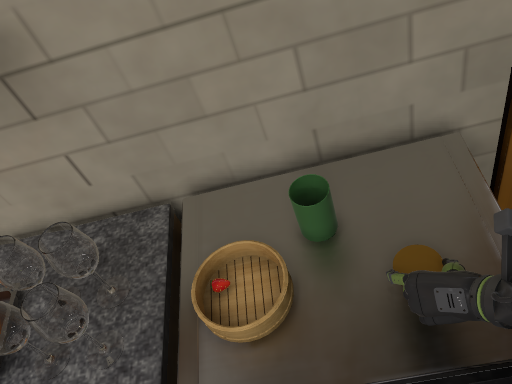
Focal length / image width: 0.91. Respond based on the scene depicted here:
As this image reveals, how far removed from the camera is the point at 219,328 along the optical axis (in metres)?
0.759

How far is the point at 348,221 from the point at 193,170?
0.356 meters

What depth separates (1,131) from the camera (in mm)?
898

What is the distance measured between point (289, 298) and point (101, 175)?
49.6 centimetres

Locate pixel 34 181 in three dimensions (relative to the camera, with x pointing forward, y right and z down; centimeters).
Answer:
(100.8, -47.7, -2.3)

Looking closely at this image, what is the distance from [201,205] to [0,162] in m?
0.419

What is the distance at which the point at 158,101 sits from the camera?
2.868ft

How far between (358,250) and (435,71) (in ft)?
1.196

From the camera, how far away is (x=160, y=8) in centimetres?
73.8

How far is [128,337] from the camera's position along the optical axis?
87.3 centimetres

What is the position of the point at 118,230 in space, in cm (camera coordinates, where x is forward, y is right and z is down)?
(105.1, -30.9, 8.7)

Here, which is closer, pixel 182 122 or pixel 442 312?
pixel 442 312

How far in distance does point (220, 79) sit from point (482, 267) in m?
0.549

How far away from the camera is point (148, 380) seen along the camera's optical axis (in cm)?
81.0

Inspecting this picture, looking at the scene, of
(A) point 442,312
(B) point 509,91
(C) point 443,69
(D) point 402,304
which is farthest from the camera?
(B) point 509,91

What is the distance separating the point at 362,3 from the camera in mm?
759

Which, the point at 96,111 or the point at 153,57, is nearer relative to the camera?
the point at 153,57

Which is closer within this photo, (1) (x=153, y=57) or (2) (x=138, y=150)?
(1) (x=153, y=57)

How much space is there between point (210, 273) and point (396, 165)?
1.389 feet

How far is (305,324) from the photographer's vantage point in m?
0.777

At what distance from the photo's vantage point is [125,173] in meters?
1.012

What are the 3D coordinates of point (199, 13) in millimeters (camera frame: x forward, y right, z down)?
(750, -91, -286)

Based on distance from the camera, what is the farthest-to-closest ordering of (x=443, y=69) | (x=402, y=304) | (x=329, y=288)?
1. (x=443, y=69)
2. (x=329, y=288)
3. (x=402, y=304)
